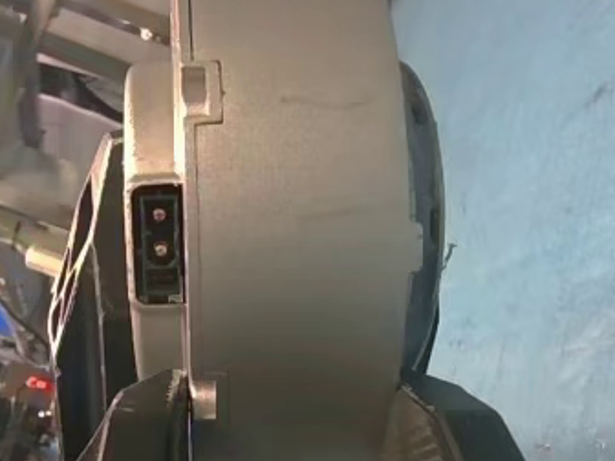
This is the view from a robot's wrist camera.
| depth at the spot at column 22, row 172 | 80 centimeters |
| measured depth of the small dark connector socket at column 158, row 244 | 9 centimeters |
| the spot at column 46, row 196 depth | 80 centimeters |
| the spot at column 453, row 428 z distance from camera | 8 centimeters |
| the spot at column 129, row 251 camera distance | 9 centimeters |
